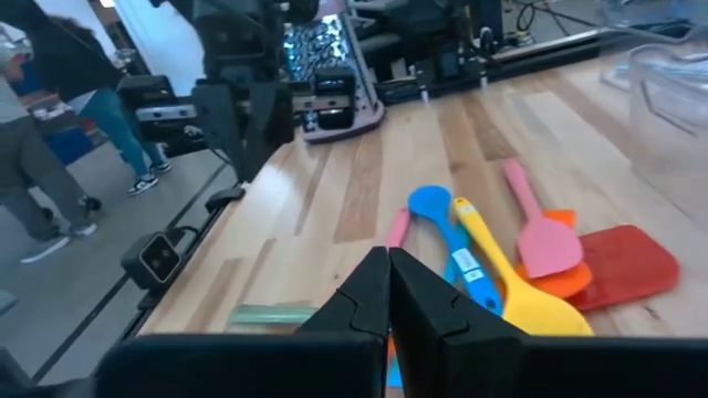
**Question:** how far away is the surface at 602,259 from the surface at 8,272
**Answer:** 129.7 in

**Question:** how far away is the surface at 637,136 from the surface at 691,315
**Answer:** 6.7 in

**Question:** how far away is the surface at 407,199 from the surface at 630,181
**Answer:** 8.4 in

**Question:** Say the depth of the surface at 602,259.
**Answer:** 10.3 in

**Question:** What depth does the camera see the surface at 407,199 at?
**Answer:** 16.3 in

